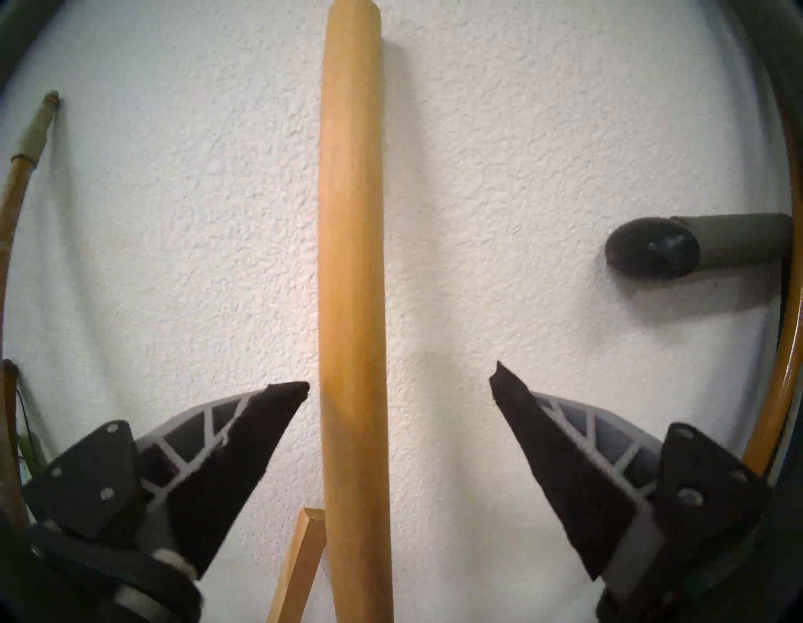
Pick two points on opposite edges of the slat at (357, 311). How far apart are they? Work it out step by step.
Real span ≈ 2.8 cm
Endpoints: (318, 312), (384, 311)
Apparent span = √((384 - 318)² + (312 - 311)²) = 66 px
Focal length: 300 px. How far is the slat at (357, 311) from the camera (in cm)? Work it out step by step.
Depth = focal length · real span / apparent span = 300 · 2.8 / 66 = 12.7 cm
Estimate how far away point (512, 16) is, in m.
0.155
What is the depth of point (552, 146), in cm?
17.0
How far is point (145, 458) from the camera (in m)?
0.057
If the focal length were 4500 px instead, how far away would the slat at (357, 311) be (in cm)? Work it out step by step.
Depth = focal length · real span / apparent span = 4500 · 2.8 / 66 = 190.9 cm
